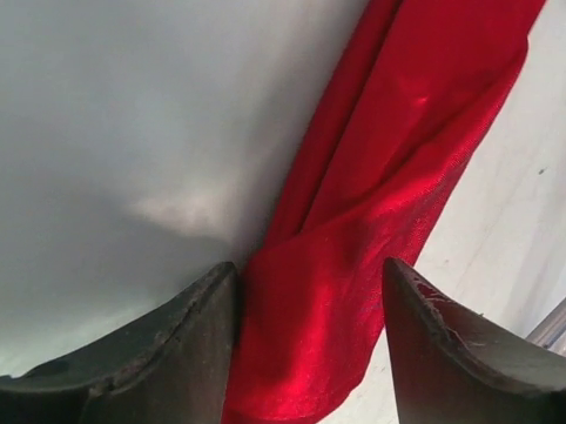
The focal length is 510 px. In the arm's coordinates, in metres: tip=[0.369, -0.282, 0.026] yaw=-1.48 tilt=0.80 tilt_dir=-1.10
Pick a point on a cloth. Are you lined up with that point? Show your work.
Cloth: at (424, 75)
Where the gripper would land if lowered straight down: (302, 266)
Gap right in the image ≈ 0.042 m
Gap up in the image ≈ 0.048 m
Image right, in the arm's axes = (cos(yaw), sin(yaw)) = (cos(-1.48), sin(-1.48)) = (0.091, -0.996)
Image up, in the arm's axes = (-sin(yaw), cos(yaw)) = (0.996, 0.091)
Move = gap right × image right + gap up × image up = 0.042 × (0.091, -0.996) + 0.048 × (0.996, 0.091) = (0.052, -0.037) m
Target = tip + move = (0.369, -0.282) + (0.052, -0.037) = (0.421, -0.319) m
Length of the move = √(0.052² + (-0.037)²) = 0.064 m
Lined up (within 0.02 m)? 0.064 ≥ 0.02, so no
